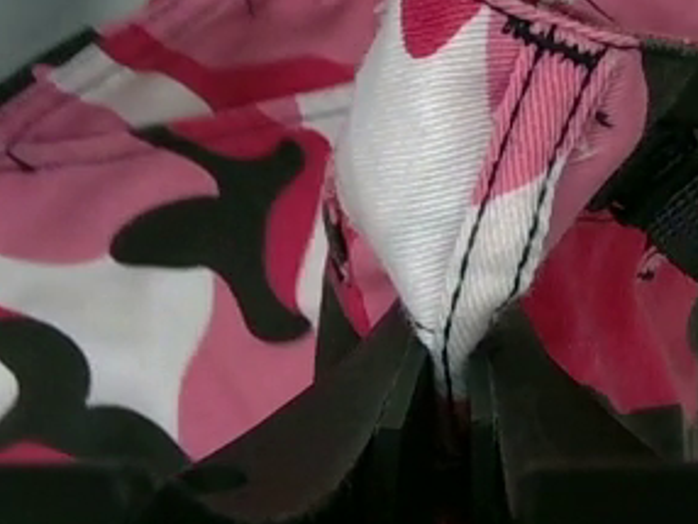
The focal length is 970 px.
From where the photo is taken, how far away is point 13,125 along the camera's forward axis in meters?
0.301

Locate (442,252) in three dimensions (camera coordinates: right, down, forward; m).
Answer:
(0.011, -0.001, 0.113)

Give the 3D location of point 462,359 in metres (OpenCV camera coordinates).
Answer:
(0.013, 0.011, 0.106)

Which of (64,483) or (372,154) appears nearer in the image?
(64,483)

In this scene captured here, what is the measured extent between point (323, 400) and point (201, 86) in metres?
0.202

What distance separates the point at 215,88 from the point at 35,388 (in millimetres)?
111

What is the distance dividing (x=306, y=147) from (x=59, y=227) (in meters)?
0.081

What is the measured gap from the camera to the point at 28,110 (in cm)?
29.8

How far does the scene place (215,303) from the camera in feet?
0.987

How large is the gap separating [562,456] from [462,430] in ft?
0.038

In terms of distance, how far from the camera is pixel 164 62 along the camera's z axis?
11.10 inches

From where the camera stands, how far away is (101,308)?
310 millimetres

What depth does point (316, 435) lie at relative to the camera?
88 mm

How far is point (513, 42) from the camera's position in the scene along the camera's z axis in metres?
0.106

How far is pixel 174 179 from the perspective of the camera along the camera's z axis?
29.7cm

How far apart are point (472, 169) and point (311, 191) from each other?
0.586 feet

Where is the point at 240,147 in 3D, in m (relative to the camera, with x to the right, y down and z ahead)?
(-0.031, -0.034, 0.290)

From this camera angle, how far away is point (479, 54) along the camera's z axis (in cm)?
10.8
